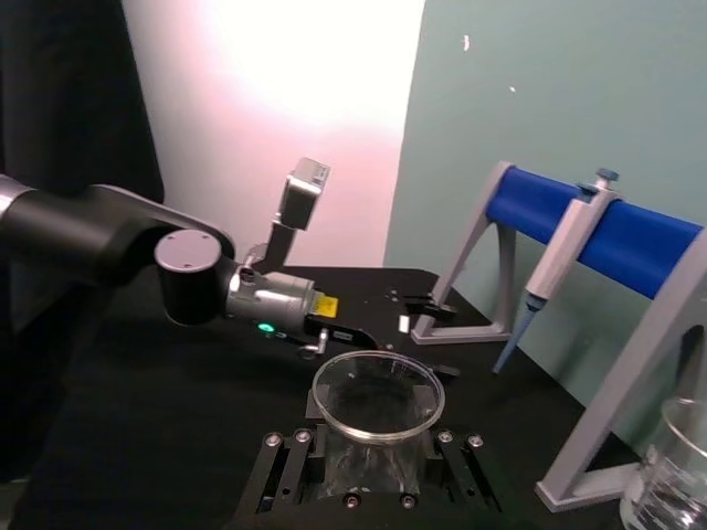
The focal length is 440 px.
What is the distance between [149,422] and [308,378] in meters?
0.180

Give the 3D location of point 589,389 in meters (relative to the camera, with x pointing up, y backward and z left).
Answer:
(-0.158, -0.548, -0.303)

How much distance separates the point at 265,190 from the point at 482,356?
68.7 cm

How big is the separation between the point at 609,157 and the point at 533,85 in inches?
7.61

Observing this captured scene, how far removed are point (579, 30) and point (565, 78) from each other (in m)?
0.060

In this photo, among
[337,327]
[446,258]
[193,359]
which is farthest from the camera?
[446,258]

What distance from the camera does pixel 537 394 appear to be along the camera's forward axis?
56.2 cm

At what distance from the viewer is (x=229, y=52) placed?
0.945 metres

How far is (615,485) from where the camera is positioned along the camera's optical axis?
0.415m

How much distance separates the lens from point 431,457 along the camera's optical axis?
146 mm

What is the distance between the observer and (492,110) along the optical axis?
2.463 feet

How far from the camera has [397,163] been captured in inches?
44.29

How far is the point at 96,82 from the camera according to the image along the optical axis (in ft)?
2.563

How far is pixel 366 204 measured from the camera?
115.2 centimetres

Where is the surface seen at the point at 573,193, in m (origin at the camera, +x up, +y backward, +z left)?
(0.076, -0.458, -0.236)

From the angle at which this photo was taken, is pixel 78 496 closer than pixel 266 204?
Yes

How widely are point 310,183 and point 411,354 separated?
1.215ft

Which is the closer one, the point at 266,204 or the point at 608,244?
the point at 608,244

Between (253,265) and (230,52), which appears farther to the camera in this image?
(230,52)

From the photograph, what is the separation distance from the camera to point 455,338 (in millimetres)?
654

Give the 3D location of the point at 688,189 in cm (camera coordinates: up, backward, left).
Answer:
(7.7, -43.6, -34.2)

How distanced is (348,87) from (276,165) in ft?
0.823

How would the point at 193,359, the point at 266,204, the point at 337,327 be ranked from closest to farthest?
the point at 337,327 < the point at 193,359 < the point at 266,204
